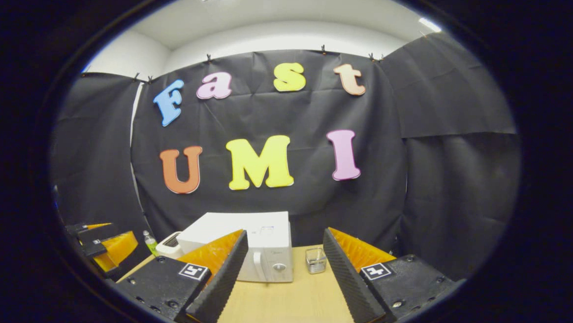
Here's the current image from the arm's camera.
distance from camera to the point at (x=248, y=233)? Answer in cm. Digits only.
50.9

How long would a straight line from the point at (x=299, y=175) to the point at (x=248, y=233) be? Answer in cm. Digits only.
45.8

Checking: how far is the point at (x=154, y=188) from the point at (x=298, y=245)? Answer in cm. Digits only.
108.1

